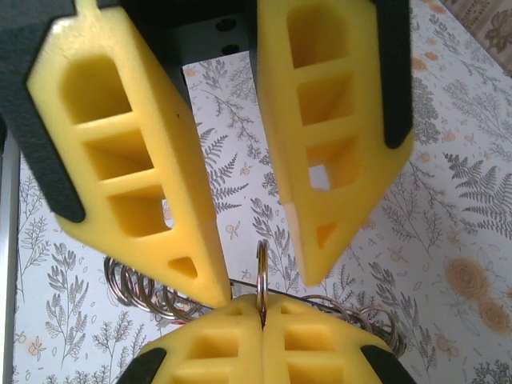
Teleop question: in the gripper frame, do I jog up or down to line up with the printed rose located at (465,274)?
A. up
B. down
B

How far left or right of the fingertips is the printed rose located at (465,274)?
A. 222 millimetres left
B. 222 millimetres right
B

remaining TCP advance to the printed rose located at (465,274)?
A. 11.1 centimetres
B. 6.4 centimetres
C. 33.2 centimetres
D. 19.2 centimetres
D

